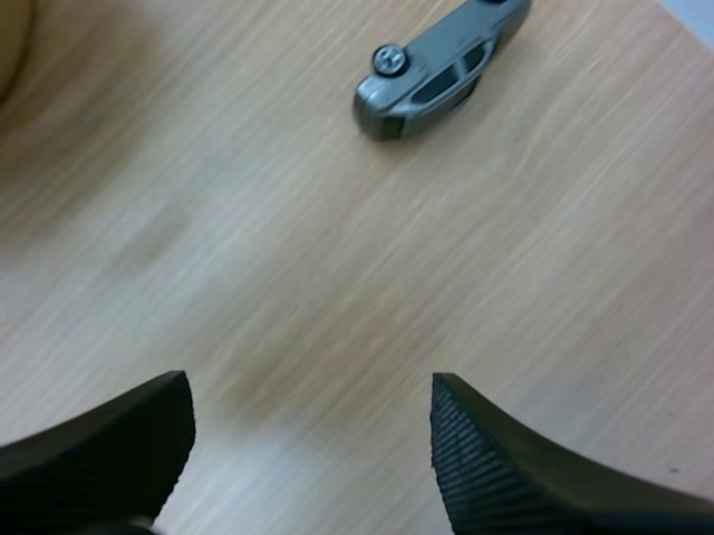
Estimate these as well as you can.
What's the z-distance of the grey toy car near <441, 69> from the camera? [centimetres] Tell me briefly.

Along the camera's viewing axis, the grey toy car near <441, 69> is 13.1 centimetres out.

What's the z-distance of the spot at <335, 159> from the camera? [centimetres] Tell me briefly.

Along the camera's viewing axis, the spot at <335, 159> is 14.9 centimetres out.

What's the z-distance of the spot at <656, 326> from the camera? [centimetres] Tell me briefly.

Along the camera's viewing axis, the spot at <656, 326> is 14.7 centimetres out.

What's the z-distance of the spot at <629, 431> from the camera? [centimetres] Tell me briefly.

Along the camera's viewing axis, the spot at <629, 431> is 14.5 centimetres out.

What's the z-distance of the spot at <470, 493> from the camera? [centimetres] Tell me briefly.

Along the camera's viewing axis, the spot at <470, 493> is 8.5 centimetres out.

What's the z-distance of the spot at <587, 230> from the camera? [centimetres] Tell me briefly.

Along the camera's viewing axis, the spot at <587, 230> is 14.8 centimetres out.

